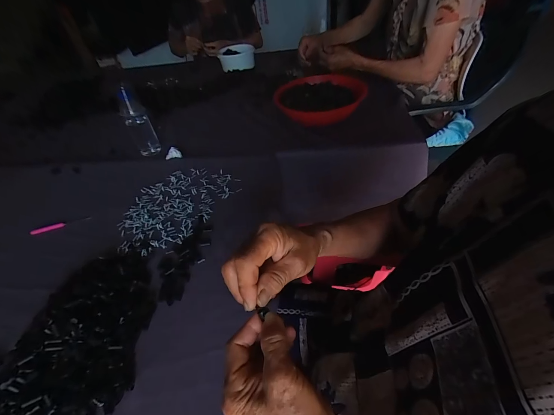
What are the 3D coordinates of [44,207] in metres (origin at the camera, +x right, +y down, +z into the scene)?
(-0.541, 0.000, 0.618)

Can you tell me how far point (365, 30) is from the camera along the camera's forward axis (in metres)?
0.988

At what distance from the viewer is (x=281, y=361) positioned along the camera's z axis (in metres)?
0.198

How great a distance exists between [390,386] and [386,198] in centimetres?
52.6

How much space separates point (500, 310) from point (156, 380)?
0.371 meters

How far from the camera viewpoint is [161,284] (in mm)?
429

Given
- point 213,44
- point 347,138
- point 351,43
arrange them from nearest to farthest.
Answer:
point 347,138, point 351,43, point 213,44

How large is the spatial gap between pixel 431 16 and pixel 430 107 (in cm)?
23.1

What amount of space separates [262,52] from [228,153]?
2.570ft

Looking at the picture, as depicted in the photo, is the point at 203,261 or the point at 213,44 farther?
the point at 213,44

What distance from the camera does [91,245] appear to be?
0.505m

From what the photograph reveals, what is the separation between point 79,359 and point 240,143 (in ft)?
2.405

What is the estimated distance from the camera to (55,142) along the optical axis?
883 mm

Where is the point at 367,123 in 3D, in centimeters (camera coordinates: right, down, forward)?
(29.5, -27.3, 86.5)

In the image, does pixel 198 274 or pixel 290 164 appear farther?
pixel 290 164

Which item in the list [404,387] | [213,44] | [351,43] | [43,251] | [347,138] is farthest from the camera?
[213,44]

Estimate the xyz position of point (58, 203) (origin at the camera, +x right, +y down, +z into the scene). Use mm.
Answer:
(-506, -8, 617)

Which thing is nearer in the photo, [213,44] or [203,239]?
[203,239]

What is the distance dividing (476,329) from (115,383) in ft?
1.295

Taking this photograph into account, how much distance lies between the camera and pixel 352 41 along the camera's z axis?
1004 mm

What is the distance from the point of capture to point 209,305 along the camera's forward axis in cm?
39.9

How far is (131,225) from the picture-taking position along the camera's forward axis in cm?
53.6

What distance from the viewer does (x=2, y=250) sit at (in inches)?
20.83
